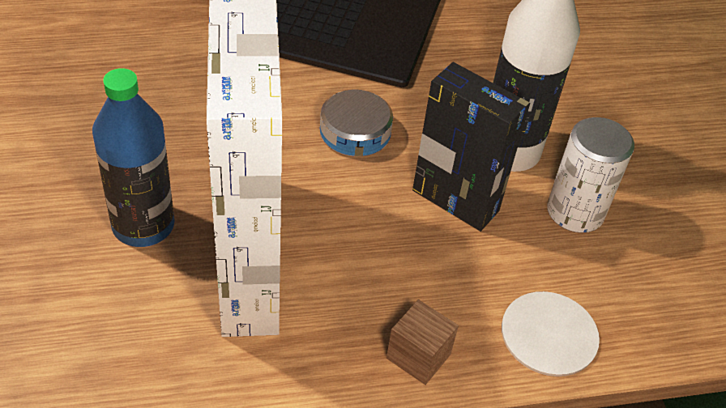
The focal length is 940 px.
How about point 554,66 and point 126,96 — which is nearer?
point 126,96

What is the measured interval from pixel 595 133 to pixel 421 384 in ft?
1.042

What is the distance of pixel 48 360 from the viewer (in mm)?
898

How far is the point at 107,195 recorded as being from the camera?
0.949m

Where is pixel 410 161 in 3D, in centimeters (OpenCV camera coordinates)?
(5.5, -5.0, 110.4)

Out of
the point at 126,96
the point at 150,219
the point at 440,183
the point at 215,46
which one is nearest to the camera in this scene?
the point at 215,46

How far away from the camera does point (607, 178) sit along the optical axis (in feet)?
3.215

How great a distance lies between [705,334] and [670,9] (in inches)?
21.79

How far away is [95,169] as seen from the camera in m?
1.059

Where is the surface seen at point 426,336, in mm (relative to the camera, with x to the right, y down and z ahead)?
(60, 124, 884)

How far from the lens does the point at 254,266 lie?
847mm

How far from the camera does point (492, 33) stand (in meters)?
1.271

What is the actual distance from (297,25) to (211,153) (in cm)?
53.7

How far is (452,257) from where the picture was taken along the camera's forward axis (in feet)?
3.335

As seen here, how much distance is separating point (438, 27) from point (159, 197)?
1.641 ft

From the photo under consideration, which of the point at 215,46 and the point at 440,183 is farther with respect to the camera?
the point at 440,183

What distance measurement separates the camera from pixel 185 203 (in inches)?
40.83
